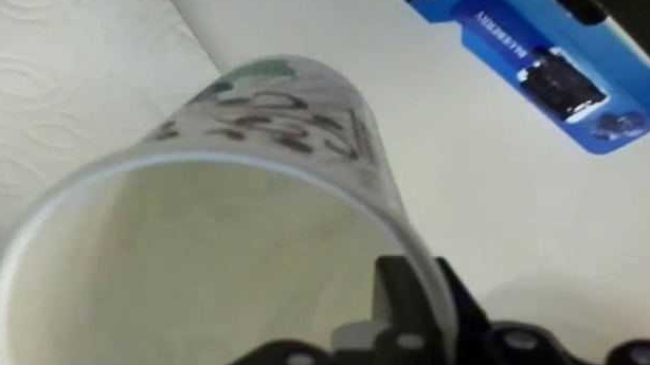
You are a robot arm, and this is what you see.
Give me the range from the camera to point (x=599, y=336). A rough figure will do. approximately 352 mm
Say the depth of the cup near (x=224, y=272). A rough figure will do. approximately 227 mm
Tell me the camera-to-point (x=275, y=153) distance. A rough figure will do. approximately 139 mm
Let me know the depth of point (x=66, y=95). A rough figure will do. approximately 314 mm
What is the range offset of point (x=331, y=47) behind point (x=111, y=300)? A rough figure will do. approximately 130 mm
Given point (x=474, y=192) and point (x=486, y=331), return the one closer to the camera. point (x=486, y=331)
